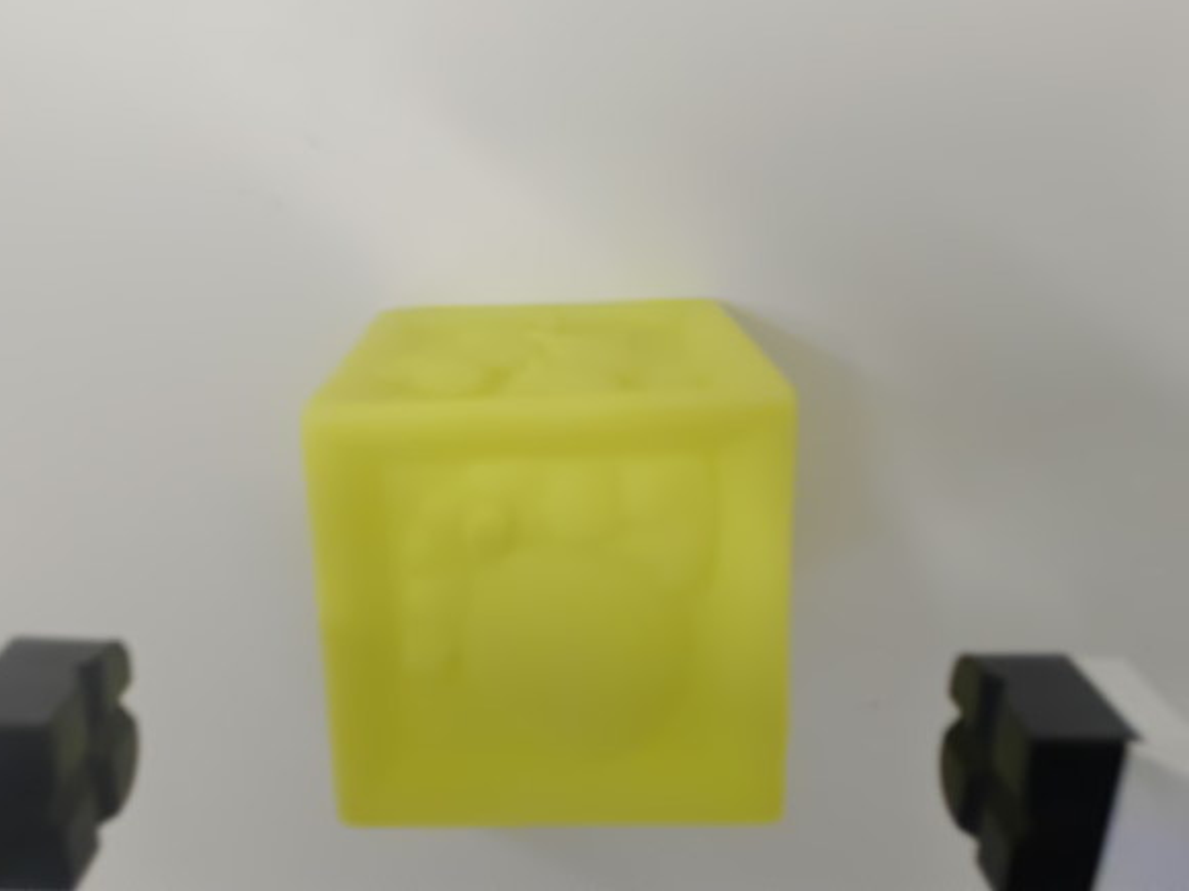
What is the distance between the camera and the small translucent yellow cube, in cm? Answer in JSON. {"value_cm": 11.9}
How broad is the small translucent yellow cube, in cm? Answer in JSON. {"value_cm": 5.4}
